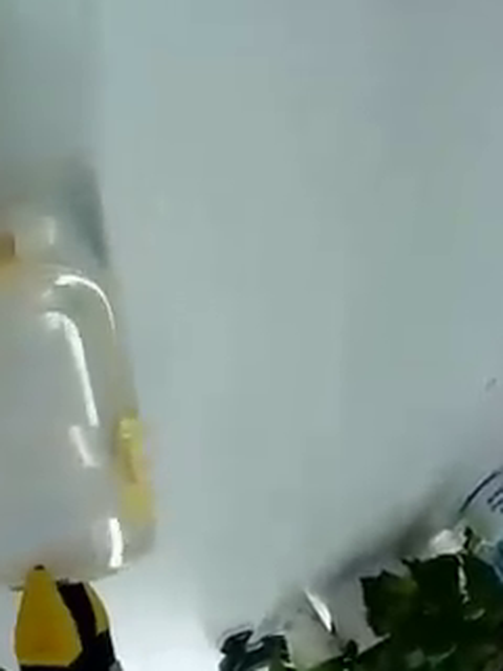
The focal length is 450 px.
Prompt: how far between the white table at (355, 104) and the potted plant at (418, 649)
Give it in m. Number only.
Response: 0.597

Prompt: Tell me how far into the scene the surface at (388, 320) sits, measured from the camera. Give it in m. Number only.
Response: 0.284

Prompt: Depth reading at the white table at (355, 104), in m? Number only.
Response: 0.191

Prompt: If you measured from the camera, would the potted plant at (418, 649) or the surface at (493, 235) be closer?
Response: surface at (493, 235)

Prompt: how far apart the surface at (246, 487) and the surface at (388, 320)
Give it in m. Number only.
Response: 0.162

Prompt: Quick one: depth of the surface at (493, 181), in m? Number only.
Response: 0.260

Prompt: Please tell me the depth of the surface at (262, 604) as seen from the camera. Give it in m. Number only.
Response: 0.526

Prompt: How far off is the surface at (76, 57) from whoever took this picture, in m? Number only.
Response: 0.132

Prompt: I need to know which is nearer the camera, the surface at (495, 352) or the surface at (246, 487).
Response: surface at (246, 487)

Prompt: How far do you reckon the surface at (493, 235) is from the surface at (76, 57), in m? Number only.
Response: 0.291

